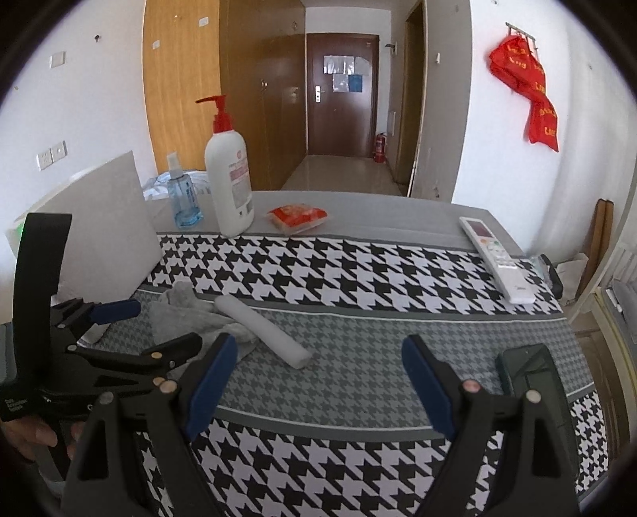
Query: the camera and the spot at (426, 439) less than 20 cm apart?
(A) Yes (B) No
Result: A
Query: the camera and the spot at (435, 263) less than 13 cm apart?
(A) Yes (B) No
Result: B
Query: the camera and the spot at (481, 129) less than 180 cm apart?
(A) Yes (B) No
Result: A
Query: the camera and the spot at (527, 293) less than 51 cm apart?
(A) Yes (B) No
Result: A
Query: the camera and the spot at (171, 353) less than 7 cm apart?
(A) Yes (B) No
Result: B
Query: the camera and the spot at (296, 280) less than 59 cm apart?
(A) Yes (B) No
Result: A
